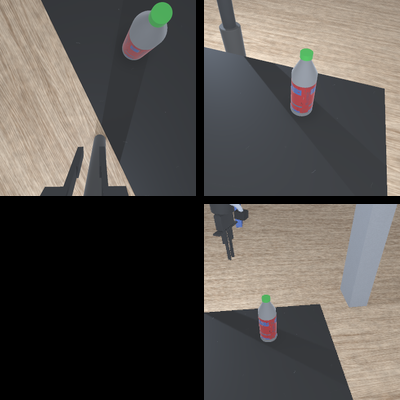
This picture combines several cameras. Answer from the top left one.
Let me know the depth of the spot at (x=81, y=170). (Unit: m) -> ~1.178 meters
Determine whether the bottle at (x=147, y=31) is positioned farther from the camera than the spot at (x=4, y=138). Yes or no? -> no
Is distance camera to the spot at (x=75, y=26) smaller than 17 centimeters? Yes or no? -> no
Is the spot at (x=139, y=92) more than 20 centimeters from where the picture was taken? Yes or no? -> yes
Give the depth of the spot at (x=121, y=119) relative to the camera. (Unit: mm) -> ~428 millimeters
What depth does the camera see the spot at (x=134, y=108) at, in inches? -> ~16.7 inches
